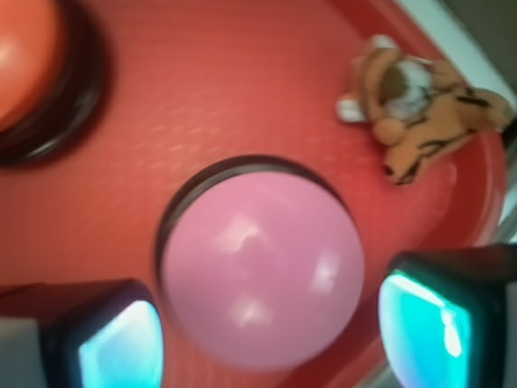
**Give the pixel coordinates of the pink button.**
(262, 269)

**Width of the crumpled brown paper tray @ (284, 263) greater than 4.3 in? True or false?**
Not in view.

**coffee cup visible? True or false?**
False.

